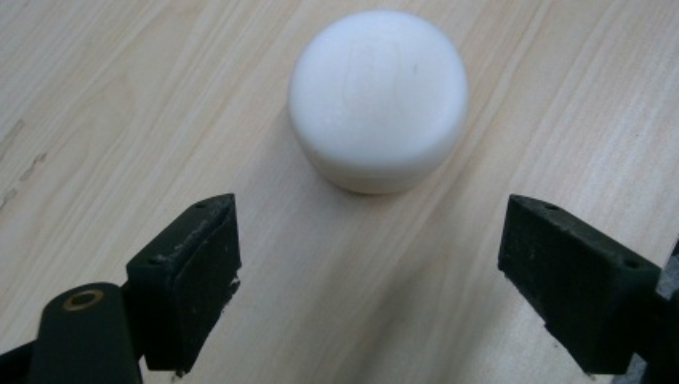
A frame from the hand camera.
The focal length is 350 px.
Question: Which of the two, the surface at (183, 26) or the soap located at (378, 98), is further from the camera?
Answer: the surface at (183, 26)

Question: Tell me which of the surface at (570, 333) and the surface at (617, 186) is more distant from the lens.
Answer: the surface at (617, 186)

Question: Answer this for the image: the surface at (431, 239) closer to the camera than the surface at (138, 85)?
Answer: yes

Question: Say the depth of the surface at (556, 146).
Answer: 13.7 centimetres

Question: Compute the depth of the surface at (391, 192) in camera coordinates.
Answer: 14.3 centimetres

Question: If you stretched a string from the soap located at (378, 98) straight to the surface at (183, 26), how long would it be?
Answer: 12.9 centimetres

